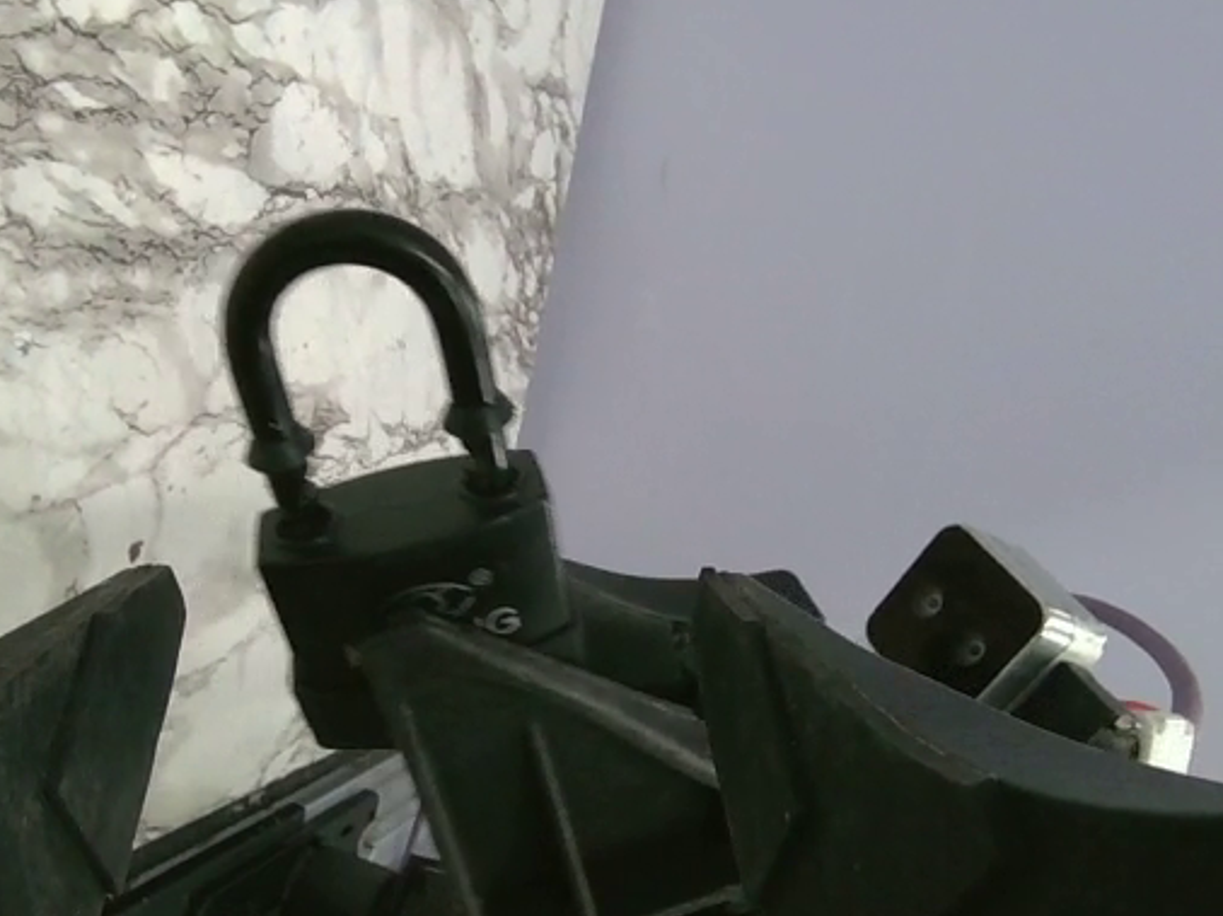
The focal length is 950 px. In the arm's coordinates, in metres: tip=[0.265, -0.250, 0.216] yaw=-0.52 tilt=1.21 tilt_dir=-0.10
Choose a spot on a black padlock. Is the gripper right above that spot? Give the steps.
Black padlock: at (450, 537)
Going straight down, the gripper lands at: (309, 561)
Error right in the picture ≈ 0.012 m
Error up in the picture ≈ 0.002 m
Picture right, in the arm's axes = (cos(yaw), sin(yaw)) = (cos(-0.52), sin(-0.52)) = (0.868, -0.497)
Picture up, in the arm's axes = (-sin(yaw), cos(yaw)) = (0.497, 0.868)
Move = error right · picture right + error up · picture up = 0.012 · (0.868, -0.497) + 0.002 · (0.497, 0.868) = (0.011, -0.004) m
Goal = tip + move = (0.265, -0.250) + (0.011, -0.004) = (0.276, -0.254) m
Length of the move = √(0.011² + (-0.004)²) = 0.012 m
Lined up (within 0.02 m)? 0.012 < 0.02, so yes
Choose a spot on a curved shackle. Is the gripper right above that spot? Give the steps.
Curved shackle: at (385, 242)
Going straight down, the gripper lands at: (309, 561)
Error right in the picture ≈ 0.014 m
Error up in the picture ≈ 0.050 m
Picture right, in the arm's axes = (cos(yaw), sin(yaw)) = (cos(-0.52), sin(-0.52)) = (0.868, -0.497)
Picture up, in the arm's axes = (-sin(yaw), cos(yaw)) = (0.497, 0.868)
Move = error right · picture right + error up · picture up = 0.014 · (0.868, -0.497) + 0.050 · (0.497, 0.868) = (0.037, 0.036) m
Goal = tip + move = (0.265, -0.250) + (0.037, 0.036) = (0.302, -0.214) m
Length of the move = √(0.037² + 0.036²) = 0.052 m
Lined up (within 0.02 m)? 0.052 ≥ 0.02, so no
